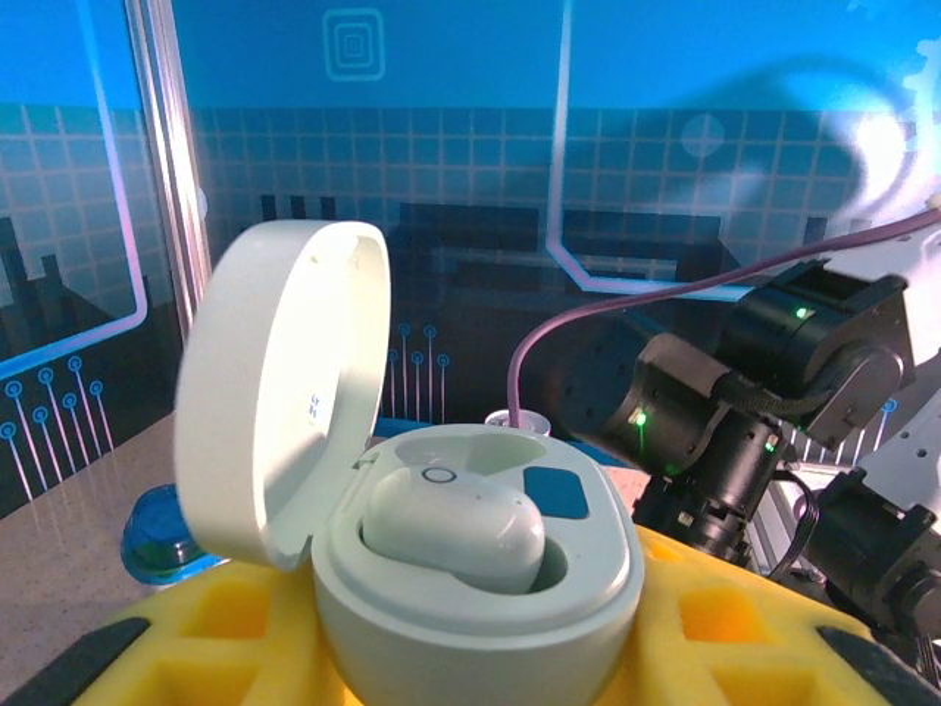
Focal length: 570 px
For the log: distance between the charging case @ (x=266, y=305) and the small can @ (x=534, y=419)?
63.1 cm
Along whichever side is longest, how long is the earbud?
2.2 cm
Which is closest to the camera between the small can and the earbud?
the earbud
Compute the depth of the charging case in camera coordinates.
5.2 cm
